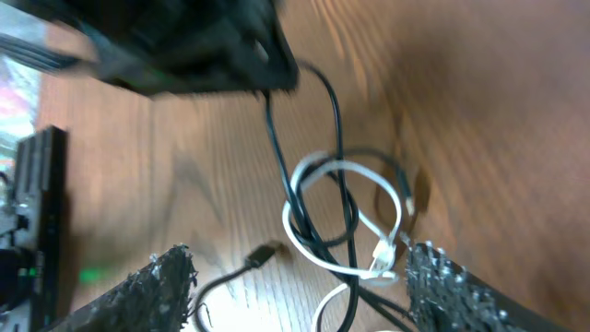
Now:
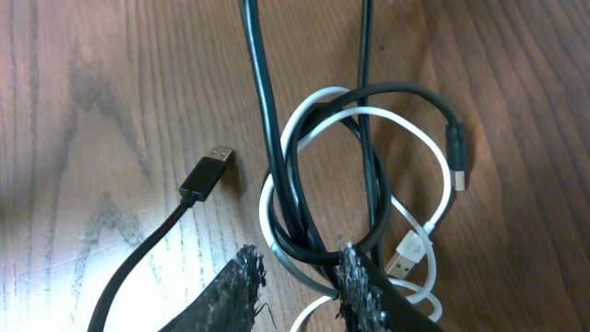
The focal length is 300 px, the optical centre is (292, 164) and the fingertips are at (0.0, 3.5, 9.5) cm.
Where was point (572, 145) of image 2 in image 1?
[492, 178]
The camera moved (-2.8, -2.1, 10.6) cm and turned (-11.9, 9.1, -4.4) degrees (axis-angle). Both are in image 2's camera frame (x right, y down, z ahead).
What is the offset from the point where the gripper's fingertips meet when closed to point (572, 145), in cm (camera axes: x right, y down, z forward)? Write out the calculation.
In image 1: (492, 178)
Lens distortion: small
With the camera's turn undone = (492, 178) rotated by (11.9, -9.1, 4.4) degrees = (431, 129)
Shift in x = 431 - 572 = -141 px
Pixels from centre = 431 - 292 = 139 px
Depth = (focal length · move right - pixels from centre · move ahead) / shift = (300 · (-2.8) - 139 · 10.6) / (-141) = (-840 - 1473.4) / (-141) = -2313.4 / (-141) = 16.4 cm
Right of the camera ≈ 15.5 cm
Down from the camera ≈ -1.1 cm
Offset = (right, down, depth) - fingertips = (15.5, -1.1, 16.4) - (0.0, 3.5, 9.5) = (15.5, -4.6, 6.9) cm
Is that point where the fingertips would close? no
